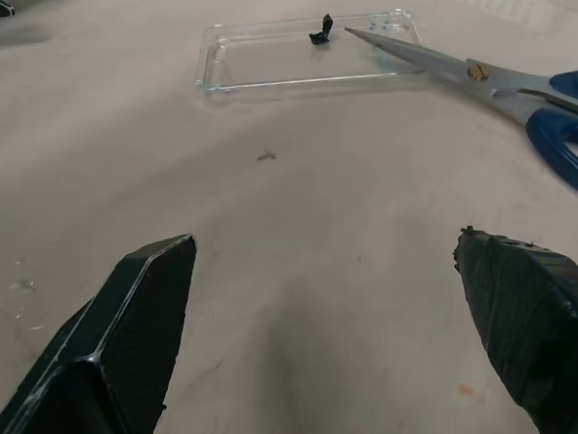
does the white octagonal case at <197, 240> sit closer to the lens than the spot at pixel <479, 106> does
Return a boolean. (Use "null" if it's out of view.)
null

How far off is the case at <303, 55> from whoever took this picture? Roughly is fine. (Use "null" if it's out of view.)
About 8 inches

